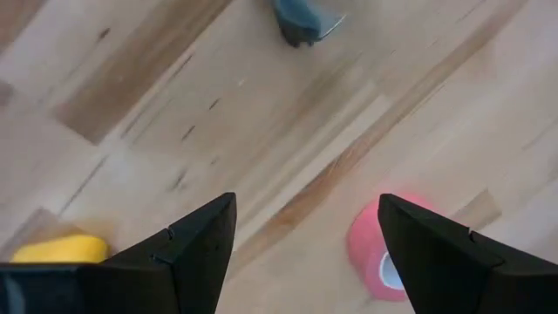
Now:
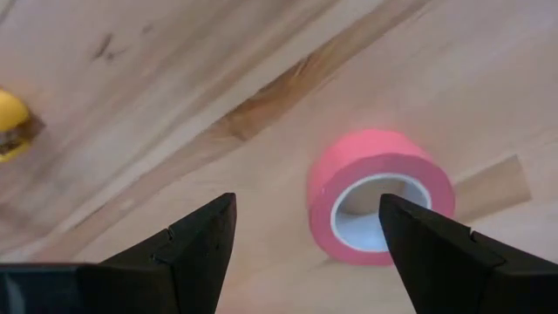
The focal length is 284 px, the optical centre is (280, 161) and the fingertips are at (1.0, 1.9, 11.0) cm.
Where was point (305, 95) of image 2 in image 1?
[339, 181]
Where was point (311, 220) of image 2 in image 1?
[362, 274]
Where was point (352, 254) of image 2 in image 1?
[394, 293]
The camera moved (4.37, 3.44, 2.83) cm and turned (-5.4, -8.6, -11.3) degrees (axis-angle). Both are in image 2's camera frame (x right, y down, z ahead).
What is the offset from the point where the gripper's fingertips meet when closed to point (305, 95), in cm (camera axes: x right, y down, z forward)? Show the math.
Same point in image 1: (339, 181)
Lens distortion: small
Without the rotation = (339, 181) rotated by (5.4, 8.6, 11.3) degrees = (382, 171)
Shift in x = 382 - 305 = 77 px
Pixels from centre = 382 - 280 = 102 px
Depth = (focal length * move right - pixels from centre * move ahead) / shift = (284 * 4.37 - 102 * 2.83) / 77 = (1241.08 - 288.66) / 77 = 952.42 / 77 = 12.4 cm
Right of the camera = (x - centre x) * depth / focal length = (305 - 280) * 12.4 / 284 = 1.1 cm
Down from the camera = (y - centre y) * depth / focal length = (95 - 161) * 12.4 / 284 = -2.9 cm
Offset = (right, down, depth) - fingertips = (1.1, -2.9, 12.4) - (1.0, 1.9, 11.0) = (0.1, -4.8, 1.4) cm
Is that point where the fingertips would close? no
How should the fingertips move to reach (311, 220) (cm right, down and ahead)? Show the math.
Same point in image 1: (362, 274)
Lens distortion: small
Without the rotation = (362, 274) rotated by (5.4, 8.6, 11.3) degrees = (384, 267)
Shift in x = 384 - 311 = 73 px
Pixels from centre = 384 - 280 = 104 px
Depth = (focal length * move right - pixels from centre * move ahead) / shift = (284 * 4.37 - 104 * 2.83) / 73 = (1241.08 - 294.32) / 73 = 946.76 / 73 = 13.0 cm
Right of the camera = (x - centre x) * depth / focal length = (311 - 280) * 13.0 / 284 = 1.4 cm
Down from the camera = (y - centre y) * depth / focal length = (220 - 161) * 13.0 / 284 = 2.7 cm
Offset = (right, down, depth) - fingertips = (1.4, 2.7, 13.0) - (1.0, 1.9, 11.0) = (0.4, 0.8, 2.0) cm
Is that point where the fingertips would close? no
